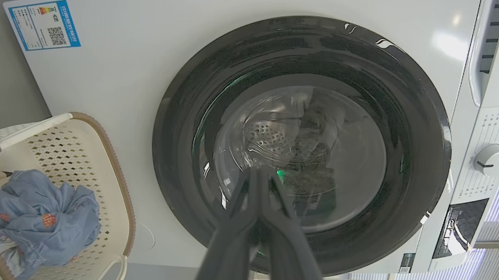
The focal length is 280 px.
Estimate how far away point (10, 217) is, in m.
0.356
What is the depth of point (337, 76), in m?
0.390
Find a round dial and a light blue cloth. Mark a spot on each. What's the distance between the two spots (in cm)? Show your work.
Round dial: at (494, 157), depth: about 43.3 cm
Light blue cloth: at (29, 198), depth: about 37.3 cm
Offset in the image plane: about 68.0 cm
Depth offset = 43.3 - 37.3 = 6.0 cm
Total distance = sqrt(offset in the image plane^2 + depth offset^2) = sqrt(68.0^2 + 6.0^2) = 68.3 cm
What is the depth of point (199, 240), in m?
0.519
